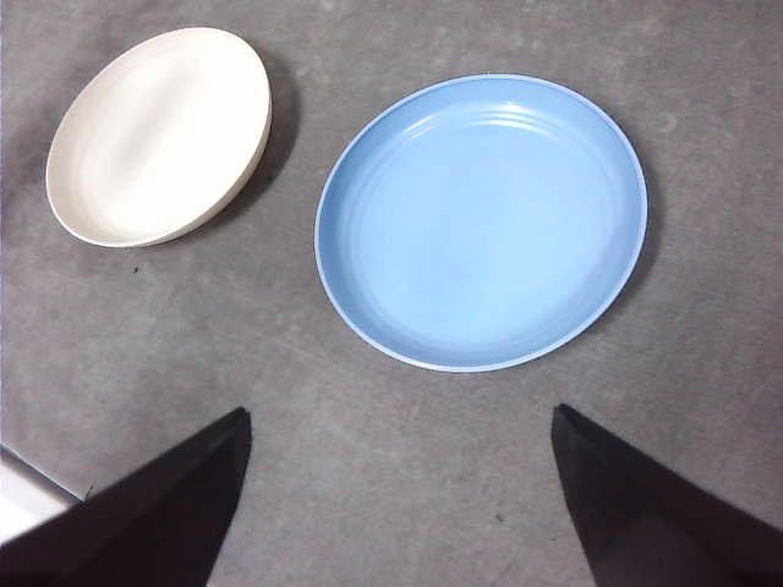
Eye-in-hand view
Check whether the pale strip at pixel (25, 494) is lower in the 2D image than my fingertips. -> Yes.
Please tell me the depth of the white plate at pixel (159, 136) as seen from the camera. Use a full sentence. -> The distance between the lens and the white plate at pixel (159, 136) is 45.7 cm.
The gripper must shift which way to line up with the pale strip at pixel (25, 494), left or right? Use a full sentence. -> The side of the gripper that the pale strip at pixel (25, 494) is on is the left.
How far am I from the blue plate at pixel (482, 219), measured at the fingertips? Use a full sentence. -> From the fingertips, the distance to the blue plate at pixel (482, 219) comes to 24.9 cm.
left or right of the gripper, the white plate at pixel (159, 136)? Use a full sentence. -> The side of the gripper that the white plate at pixel (159, 136) is on is the left.
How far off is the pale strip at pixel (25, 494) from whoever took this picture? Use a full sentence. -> The range from the camera to the pale strip at pixel (25, 494) is 37.5 cm.
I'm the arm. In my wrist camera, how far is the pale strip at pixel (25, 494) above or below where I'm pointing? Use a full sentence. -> Viewed through the wrist-mounted camera, the pale strip at pixel (25, 494) is displaced vertically from the gripper's boresight by 19.3 cm down.
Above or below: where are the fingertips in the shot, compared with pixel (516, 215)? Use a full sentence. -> In the shot, the fingertips are below pixel (516, 215).
